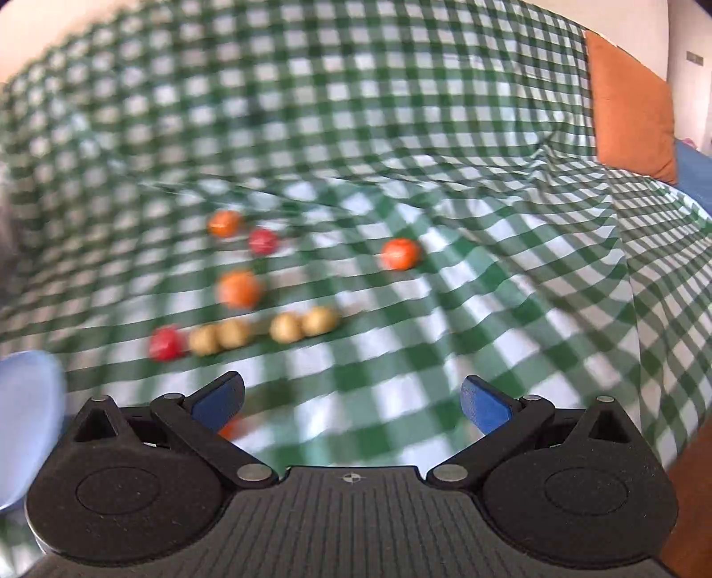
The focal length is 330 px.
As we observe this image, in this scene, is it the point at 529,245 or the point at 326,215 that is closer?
the point at 529,245

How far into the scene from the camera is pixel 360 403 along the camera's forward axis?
231 millimetres

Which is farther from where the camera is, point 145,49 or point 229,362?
point 145,49

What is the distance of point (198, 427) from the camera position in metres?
0.071

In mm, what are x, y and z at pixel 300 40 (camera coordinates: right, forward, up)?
(-96, 453, 454)

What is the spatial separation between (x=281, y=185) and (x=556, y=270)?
0.384 m

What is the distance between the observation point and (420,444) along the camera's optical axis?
0.202 meters

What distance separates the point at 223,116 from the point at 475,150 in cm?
48.0

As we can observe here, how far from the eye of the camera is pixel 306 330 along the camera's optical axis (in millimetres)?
280

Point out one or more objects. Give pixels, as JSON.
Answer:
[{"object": "orange cushion", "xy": [632, 107]}]

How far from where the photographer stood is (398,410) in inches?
8.84

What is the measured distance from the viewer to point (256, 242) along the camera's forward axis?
0.368 meters

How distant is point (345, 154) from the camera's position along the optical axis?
537 millimetres

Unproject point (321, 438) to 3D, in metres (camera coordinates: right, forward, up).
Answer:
(-0.022, 0.210, -0.095)

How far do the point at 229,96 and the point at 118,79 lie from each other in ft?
0.736

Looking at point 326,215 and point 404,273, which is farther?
point 326,215

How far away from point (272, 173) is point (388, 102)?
0.255 metres

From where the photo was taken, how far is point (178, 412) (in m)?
0.076
